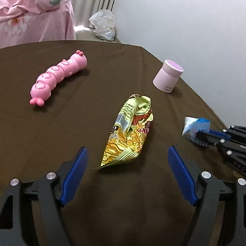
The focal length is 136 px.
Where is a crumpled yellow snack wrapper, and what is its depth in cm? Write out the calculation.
Pixel: (128, 131)
Edge pixels: (112, 128), (145, 140)
Apparent span = √((145 - 112)² + (140 - 128)²) = 35 px
Actual span ≈ 4.3 cm
Depth = focal length · actual span / apparent span = 136 · 4.3 / 35 = 16.7 cm
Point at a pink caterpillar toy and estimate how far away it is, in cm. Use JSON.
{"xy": [58, 77], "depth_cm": 19.1}
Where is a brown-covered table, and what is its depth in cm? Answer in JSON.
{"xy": [18, 139], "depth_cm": 12.1}
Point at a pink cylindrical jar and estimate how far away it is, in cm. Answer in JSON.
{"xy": [167, 75], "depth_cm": 28.7}
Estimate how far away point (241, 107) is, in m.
0.519
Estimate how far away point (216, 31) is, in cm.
54.1
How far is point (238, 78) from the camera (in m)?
0.506
